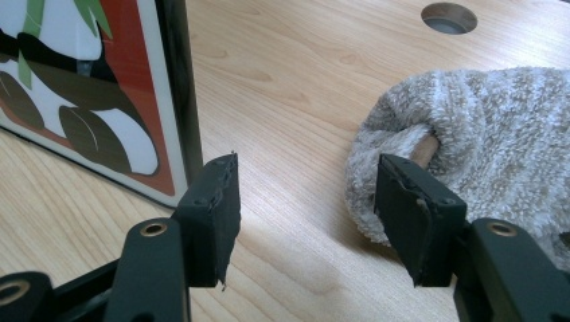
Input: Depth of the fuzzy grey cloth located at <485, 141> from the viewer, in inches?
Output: 5.7 inches
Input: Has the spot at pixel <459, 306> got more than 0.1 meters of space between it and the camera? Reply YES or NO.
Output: NO
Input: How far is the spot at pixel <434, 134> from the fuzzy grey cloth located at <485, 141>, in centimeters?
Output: 3.2 centimeters
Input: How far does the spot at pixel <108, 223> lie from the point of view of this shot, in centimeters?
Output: 18.0 centimeters
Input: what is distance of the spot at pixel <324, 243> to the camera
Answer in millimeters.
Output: 168 millimeters
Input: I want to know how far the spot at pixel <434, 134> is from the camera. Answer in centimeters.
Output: 13.6 centimeters
